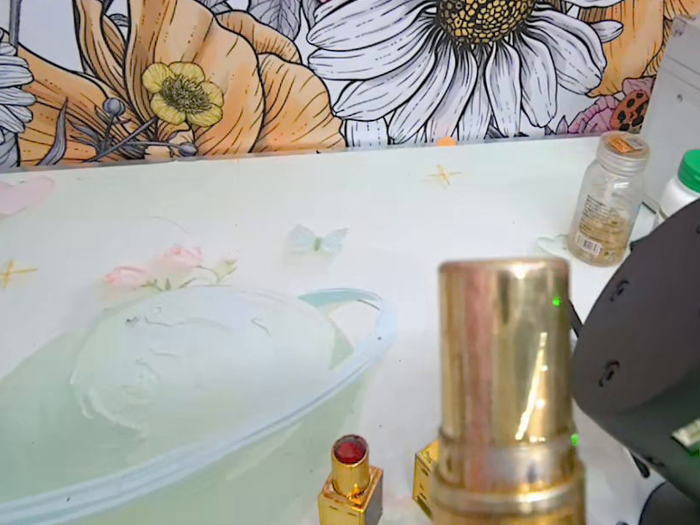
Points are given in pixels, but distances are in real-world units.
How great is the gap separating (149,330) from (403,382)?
0.162m

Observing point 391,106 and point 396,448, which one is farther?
point 391,106

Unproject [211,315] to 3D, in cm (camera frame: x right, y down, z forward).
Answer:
(-8.4, 3.4, 42.6)

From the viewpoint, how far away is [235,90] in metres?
0.585

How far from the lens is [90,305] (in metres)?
0.438

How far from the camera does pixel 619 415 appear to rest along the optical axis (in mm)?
97

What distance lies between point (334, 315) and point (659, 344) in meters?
0.330

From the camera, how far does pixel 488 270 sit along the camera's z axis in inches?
2.66

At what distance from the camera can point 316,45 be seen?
567 millimetres

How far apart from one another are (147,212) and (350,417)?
0.820 feet

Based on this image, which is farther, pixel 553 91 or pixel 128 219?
pixel 553 91

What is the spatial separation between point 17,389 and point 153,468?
0.098 m

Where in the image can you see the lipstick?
(506, 495)

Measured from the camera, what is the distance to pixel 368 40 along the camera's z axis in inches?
22.40

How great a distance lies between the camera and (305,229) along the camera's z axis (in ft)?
1.623

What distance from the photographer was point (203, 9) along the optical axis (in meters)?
0.541

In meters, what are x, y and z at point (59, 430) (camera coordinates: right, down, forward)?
(-0.145, 0.084, 0.363)

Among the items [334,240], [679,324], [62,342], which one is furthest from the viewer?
[334,240]
